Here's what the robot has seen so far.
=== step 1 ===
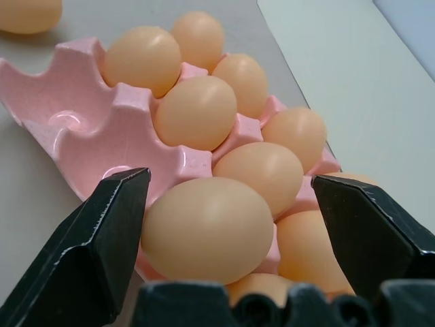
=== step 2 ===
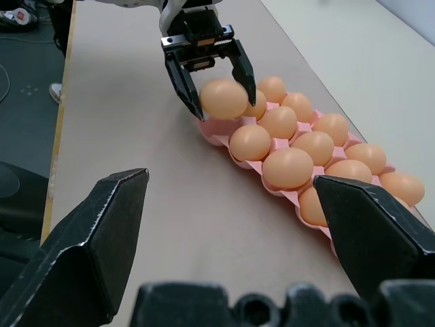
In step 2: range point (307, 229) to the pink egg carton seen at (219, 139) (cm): 12.9
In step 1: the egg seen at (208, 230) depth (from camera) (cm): 9.0
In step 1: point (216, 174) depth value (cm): 13.2
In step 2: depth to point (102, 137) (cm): 30.1
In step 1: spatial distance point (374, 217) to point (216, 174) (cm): 7.6
